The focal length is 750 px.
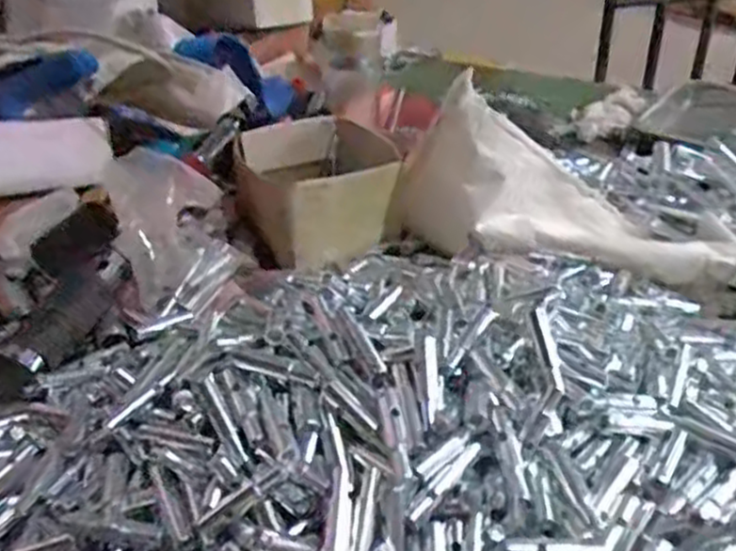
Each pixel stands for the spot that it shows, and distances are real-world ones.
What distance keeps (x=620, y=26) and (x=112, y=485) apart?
2.21m

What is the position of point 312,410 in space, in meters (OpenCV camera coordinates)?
(-0.030, 0.072, 0.403)

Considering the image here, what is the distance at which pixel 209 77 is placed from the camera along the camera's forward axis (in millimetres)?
770

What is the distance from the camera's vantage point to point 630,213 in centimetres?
72.8

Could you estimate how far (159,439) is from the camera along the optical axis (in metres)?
0.42

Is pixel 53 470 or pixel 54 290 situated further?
pixel 54 290

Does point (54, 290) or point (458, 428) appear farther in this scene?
point (54, 290)

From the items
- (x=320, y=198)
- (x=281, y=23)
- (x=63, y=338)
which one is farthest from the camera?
(x=281, y=23)

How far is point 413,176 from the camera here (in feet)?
2.45

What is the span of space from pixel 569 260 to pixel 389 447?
303mm

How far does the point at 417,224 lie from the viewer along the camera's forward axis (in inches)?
30.05

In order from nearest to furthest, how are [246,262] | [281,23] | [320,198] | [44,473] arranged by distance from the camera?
[44,473]
[246,262]
[320,198]
[281,23]

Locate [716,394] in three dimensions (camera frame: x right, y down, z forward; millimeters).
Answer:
(226, 77, 487)

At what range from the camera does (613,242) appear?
2.200 ft

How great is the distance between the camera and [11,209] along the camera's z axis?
0.63 m

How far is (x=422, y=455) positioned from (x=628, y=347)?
7.04 inches

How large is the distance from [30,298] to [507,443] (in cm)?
39.8

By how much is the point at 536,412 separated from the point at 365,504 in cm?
10.5

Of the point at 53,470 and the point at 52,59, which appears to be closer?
the point at 53,470

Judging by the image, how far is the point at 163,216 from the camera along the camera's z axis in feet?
2.02

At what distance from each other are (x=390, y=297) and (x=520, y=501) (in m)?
0.18

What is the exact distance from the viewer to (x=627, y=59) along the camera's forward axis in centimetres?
227.5

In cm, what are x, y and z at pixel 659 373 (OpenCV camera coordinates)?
(18.7, 6.3, 48.2)
